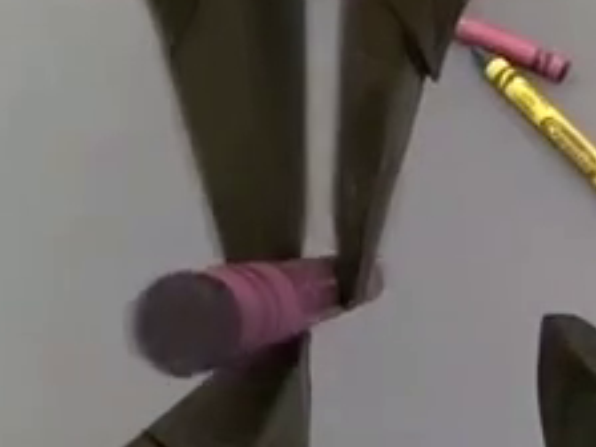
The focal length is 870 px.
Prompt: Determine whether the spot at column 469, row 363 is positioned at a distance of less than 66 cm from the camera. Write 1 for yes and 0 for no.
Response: 1

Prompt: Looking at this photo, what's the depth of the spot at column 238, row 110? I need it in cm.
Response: 10.2 cm

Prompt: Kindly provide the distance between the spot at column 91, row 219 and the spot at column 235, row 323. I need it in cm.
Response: 26.7 cm

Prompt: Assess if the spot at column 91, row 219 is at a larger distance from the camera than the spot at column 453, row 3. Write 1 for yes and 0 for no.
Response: 1

